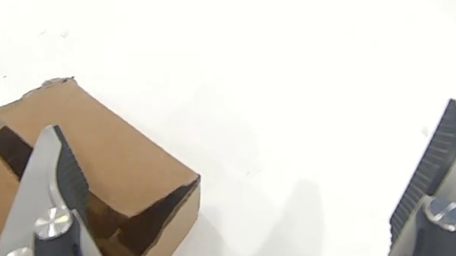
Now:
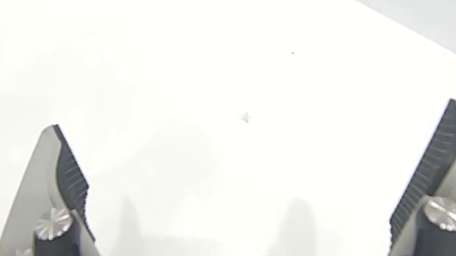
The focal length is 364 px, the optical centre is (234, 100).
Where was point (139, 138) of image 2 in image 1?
[317, 119]
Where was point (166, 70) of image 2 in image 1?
[346, 57]
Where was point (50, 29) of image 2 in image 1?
out of view
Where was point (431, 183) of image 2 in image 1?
on the gripper
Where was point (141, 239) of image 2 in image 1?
[315, 222]
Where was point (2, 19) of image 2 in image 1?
out of view
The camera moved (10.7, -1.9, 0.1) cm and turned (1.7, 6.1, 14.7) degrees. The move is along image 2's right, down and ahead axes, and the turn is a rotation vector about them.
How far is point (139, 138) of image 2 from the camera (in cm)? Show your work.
In image 1: (317, 119)
Lens distortion: small
Corrected for the turn = (317, 119) rotated by (-1.7, -6.1, -14.7) degrees = (281, 113)
Parallax in x = 281 − 139 = 142 px
Pixels from centre = 281 − 234 = 47 px
Depth = (focal length × move right − pixels from centre × move ahead) / parallax = (364 × 10.7 − 47 × 0.1) / 142 = (3894.8 − 4.7) / 142 = 3890.1 / 142 = 27.4 cm
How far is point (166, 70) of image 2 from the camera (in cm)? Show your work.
In image 1: (346, 57)
Lens distortion: small
Corrected for the turn = (346, 57) rotated by (-1.7, -6.1, -14.7) degrees = (292, 47)
Parallax in x = 292 − 166 = 126 px
Pixels from centre = 292 − 234 = 58 px
Depth = (focal length × move right − pixels from centre × move ahead) / parallax = (364 × 10.7 − 58 × 0.1) / 126 = (3894.8 − 5.8) / 126 = 3889 / 126 = 30.9 cm
